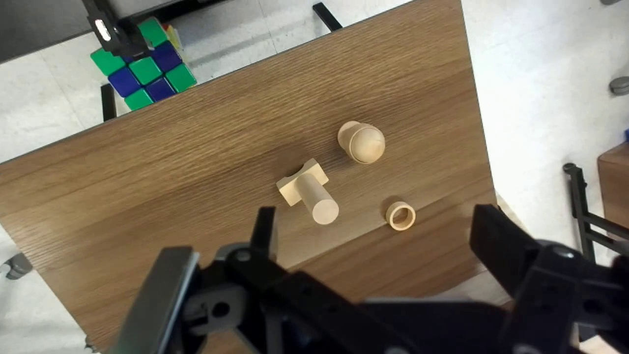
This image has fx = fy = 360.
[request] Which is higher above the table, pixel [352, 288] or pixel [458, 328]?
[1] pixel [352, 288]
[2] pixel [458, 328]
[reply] [2]
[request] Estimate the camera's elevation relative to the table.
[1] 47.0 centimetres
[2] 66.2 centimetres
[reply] [1]
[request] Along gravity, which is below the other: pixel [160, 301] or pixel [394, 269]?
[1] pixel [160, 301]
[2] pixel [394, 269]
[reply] [2]
